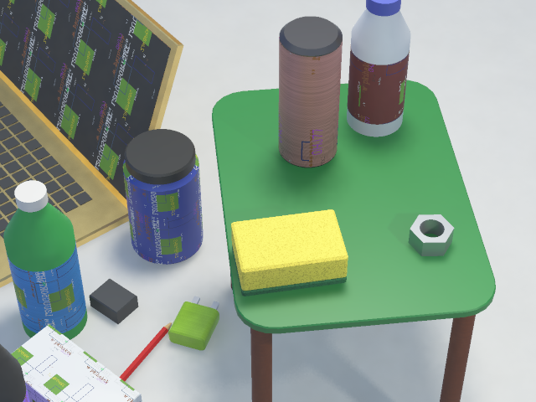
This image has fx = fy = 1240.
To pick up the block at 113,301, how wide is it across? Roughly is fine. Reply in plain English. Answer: Maybe 2 inches.
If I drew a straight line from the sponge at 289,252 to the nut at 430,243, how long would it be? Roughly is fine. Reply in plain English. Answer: Straight line: 5 inches.
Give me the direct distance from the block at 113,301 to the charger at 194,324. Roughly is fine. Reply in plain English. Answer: Somewhere around 4 inches.
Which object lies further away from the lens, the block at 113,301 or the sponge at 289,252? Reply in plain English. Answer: The block sits farther back.
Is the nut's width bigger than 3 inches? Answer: No.
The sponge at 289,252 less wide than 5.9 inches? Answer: Yes.
